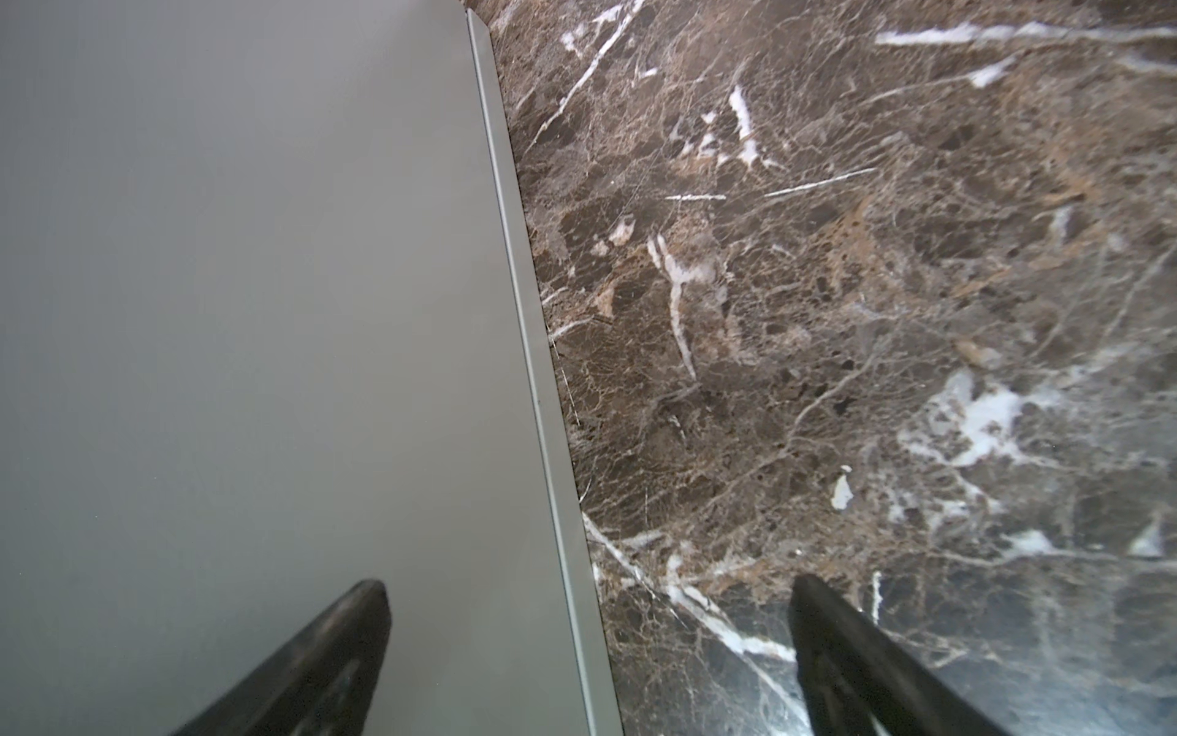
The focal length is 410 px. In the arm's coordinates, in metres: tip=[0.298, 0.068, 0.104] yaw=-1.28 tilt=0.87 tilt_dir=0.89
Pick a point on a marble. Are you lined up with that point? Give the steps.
Marble: pixel (852, 205)
Going straight down, the gripper lands at: (710, 536)
Offset right in the picture ≈ 0.064 m
Offset up in the picture ≈ 0.120 m
Picture right, in the arm's axes = (cos(yaw), sin(yaw)) = (cos(-1.28), sin(-1.28)) = (0.287, -0.958)
Picture up, in the arm's axes = (-sin(yaw), cos(yaw)) = (0.958, 0.287)
Move = offset right × picture right + offset up × picture up = 0.064 × (0.287, -0.958) + 0.120 × (0.958, 0.287) = (0.133, -0.027) m
Target = tip + move = (0.298, 0.068) + (0.133, -0.027) = (0.431, 0.041) m
Length of the move = √(0.133² + (-0.027)²) = 0.136 m
Lined up (within 0.02 m)? 0.136 ≥ 0.02, so no
